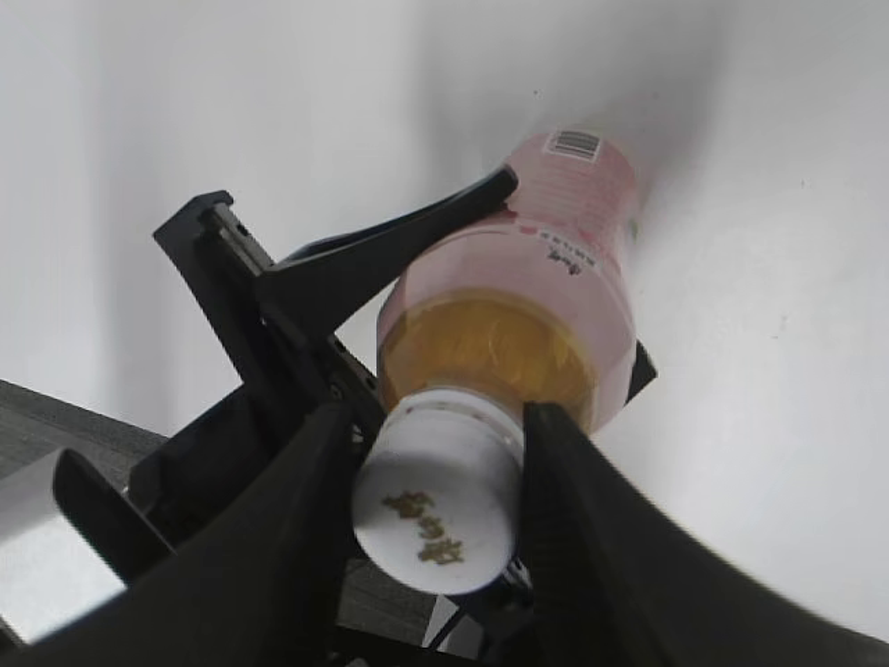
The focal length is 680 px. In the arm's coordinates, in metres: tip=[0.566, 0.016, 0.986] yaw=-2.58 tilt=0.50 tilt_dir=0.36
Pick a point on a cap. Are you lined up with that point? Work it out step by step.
Cap: at (434, 502)
Where the gripper would land: (441, 451)
Gap right in the picture ≈ 0.005 m
Gap up in the picture ≈ -0.002 m
Picture right, in the arm's axes = (cos(yaw), sin(yaw)) = (cos(-2.58), sin(-2.58)) = (-0.846, -0.533)
Picture up, in the arm's axes = (-sin(yaw), cos(yaw)) = (0.533, -0.846)
Move = gap right × picture right + gap up × picture up = 0.005 × (-0.846, -0.533) + (-0.002) × (0.533, -0.846) = (-0.005, -0.001) m
New position = tip + move = (0.566, 0.016) + (-0.005, -0.001) = (0.561, 0.015) m
Length of the move = √((-0.005)² + (-0.001)²) = 0.005 m
Lined up (within 0.02 m)? 0.005 < 0.02, so yes
